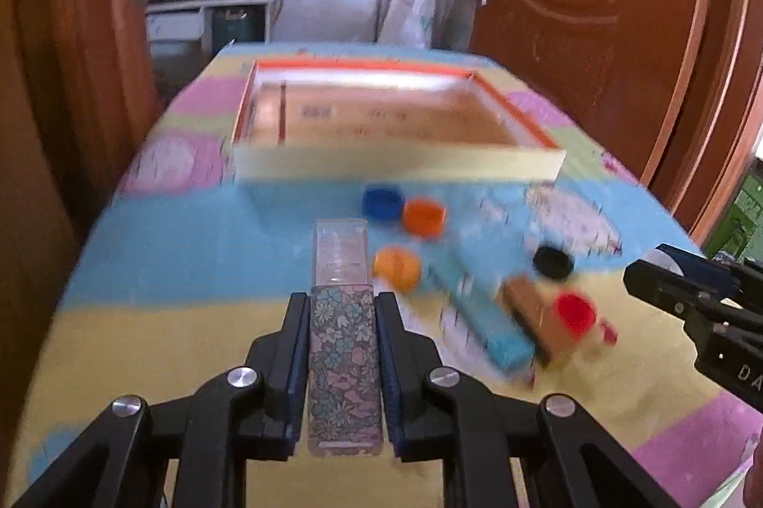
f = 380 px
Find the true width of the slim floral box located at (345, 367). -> About 18 mm.
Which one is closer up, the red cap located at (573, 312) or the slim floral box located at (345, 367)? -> The slim floral box.
